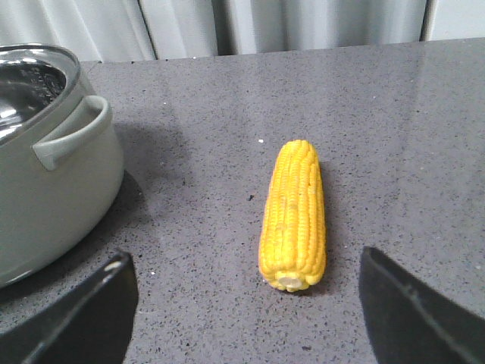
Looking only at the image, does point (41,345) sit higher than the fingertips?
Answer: No.
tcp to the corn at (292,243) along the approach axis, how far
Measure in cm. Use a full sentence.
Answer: Only counting the approach direction, the corn at (292,243) is forward of the fingertip plane by 13.8 centimetres.
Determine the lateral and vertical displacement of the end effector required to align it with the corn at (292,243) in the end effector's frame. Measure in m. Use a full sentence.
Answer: To center the corn at (292,243) on the tool axis, the gripper moves 0.035 metres to the right and 0.072 metres down.
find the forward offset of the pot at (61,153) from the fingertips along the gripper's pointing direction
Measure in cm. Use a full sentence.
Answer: Along where the gripper points, the separation between its tips and the pot at (61,153) is 17.2 centimetres.
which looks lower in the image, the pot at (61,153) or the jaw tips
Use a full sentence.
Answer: The jaw tips are lower in the image.
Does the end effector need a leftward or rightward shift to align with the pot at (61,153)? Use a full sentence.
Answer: Measured against the claw, the pot at (61,153) lies left.
